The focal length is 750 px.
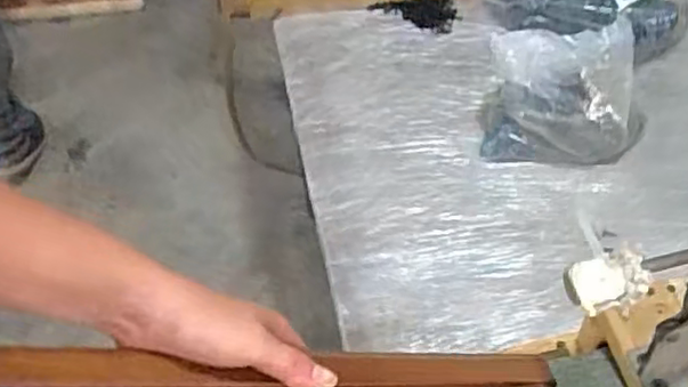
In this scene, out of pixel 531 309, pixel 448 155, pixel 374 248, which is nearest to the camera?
pixel 531 309

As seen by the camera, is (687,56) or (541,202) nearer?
(541,202)

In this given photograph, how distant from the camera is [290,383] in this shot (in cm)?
50.1

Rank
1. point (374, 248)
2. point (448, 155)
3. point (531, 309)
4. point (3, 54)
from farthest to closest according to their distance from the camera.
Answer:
1. point (3, 54)
2. point (448, 155)
3. point (374, 248)
4. point (531, 309)

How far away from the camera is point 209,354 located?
492 mm

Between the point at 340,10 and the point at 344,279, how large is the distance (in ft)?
1.59

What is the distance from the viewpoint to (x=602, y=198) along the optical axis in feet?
2.81

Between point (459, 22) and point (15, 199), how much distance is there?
0.77 m

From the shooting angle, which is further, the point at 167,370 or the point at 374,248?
the point at 374,248

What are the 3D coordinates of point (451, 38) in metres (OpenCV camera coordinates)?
(0.158, -0.224, 1.099)

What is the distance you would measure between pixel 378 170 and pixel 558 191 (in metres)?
0.22

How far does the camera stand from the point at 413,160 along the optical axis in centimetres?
93.6

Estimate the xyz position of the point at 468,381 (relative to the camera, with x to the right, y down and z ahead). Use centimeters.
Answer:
(9.4, 14.3, 55.8)

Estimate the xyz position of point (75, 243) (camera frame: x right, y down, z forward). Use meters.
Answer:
(-0.150, 0.031, 0.476)

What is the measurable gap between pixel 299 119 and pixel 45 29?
1.83 m

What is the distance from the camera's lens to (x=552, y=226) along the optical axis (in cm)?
83.2

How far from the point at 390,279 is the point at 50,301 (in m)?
0.39

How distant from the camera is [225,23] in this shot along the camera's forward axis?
240.3 centimetres

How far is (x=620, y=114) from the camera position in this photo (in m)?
0.85

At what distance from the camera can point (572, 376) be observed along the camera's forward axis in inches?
24.18

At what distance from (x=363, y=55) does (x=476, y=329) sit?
1.527ft

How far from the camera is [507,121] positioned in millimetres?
913
